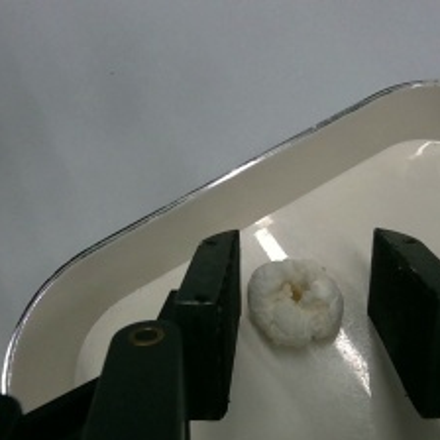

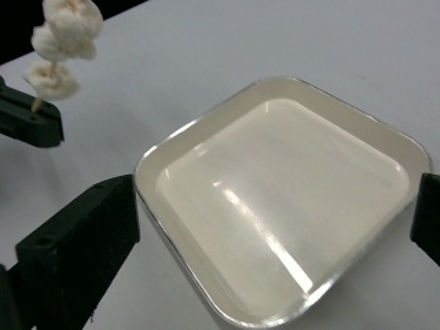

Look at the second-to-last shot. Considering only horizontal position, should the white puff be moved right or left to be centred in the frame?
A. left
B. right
A
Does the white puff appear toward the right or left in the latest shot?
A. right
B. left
B
